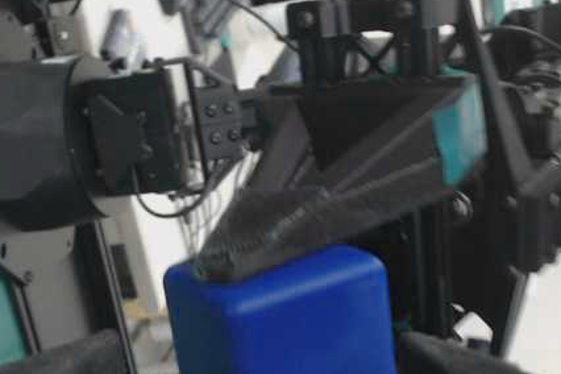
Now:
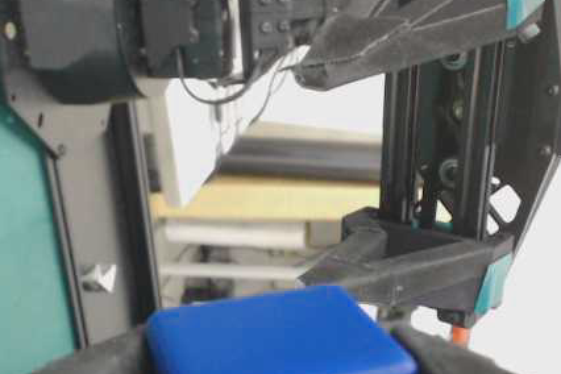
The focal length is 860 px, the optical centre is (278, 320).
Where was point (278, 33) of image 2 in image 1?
[229, 142]
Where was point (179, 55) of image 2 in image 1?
[135, 173]
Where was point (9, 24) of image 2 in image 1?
out of view
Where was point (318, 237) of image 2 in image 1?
hidden
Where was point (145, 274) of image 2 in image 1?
out of view
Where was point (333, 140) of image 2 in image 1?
hidden
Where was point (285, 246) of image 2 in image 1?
hidden
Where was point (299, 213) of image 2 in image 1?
hidden
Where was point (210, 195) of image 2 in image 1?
hidden
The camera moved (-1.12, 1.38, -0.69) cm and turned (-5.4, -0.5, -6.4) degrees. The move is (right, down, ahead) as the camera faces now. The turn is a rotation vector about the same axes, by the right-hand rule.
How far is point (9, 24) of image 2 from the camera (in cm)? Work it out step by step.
In image 1: out of view, so can't triangulate
Depth by eye: about 56.8 cm
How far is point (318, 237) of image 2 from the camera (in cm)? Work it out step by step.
In image 1: hidden, so can't triangulate
Depth by eye: about 193.8 cm
